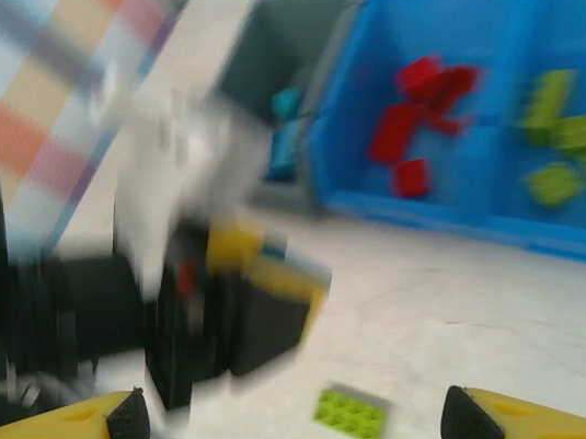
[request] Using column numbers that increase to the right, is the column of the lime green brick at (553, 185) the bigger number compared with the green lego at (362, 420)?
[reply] Yes
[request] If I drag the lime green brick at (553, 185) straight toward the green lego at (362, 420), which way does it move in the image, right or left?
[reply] Left
